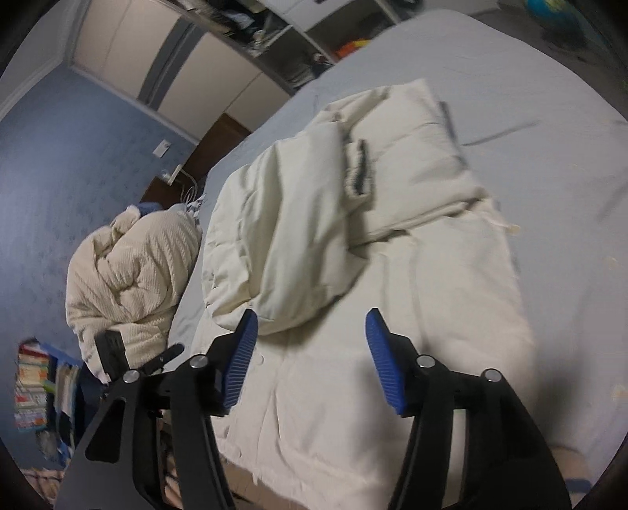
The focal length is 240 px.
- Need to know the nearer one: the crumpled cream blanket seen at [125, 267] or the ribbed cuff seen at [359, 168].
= ribbed cuff
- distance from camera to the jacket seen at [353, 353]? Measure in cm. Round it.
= 20
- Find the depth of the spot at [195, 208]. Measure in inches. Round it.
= 51
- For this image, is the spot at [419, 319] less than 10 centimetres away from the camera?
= no
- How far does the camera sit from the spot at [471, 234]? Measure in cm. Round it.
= 17
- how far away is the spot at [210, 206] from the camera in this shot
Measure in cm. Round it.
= 106
